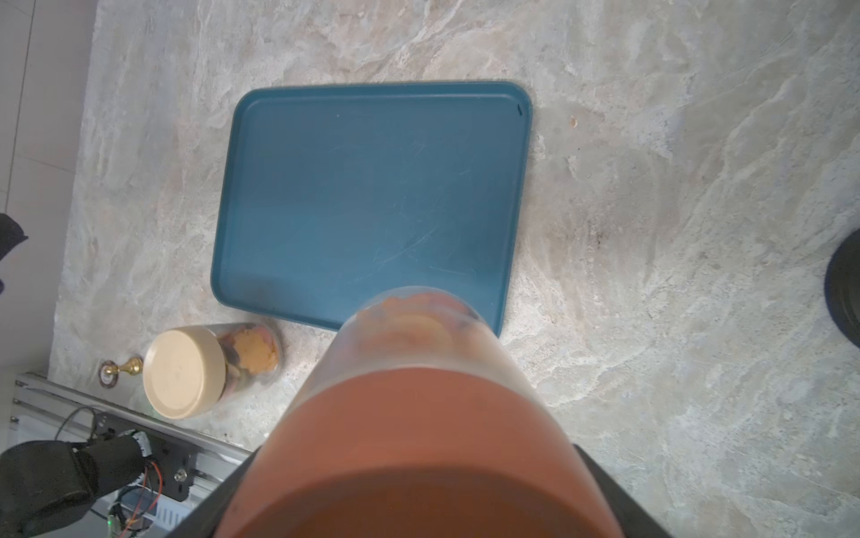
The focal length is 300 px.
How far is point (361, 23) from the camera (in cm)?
37.6
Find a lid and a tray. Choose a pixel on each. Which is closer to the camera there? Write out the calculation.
Lid: pixel (183, 363), depth: about 29.0 cm
Tray: pixel (371, 193), depth: about 35.8 cm
Comparison: 29.0 < 35.8
Closer to the camera: lid
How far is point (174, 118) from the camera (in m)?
0.459
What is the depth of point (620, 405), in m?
0.285
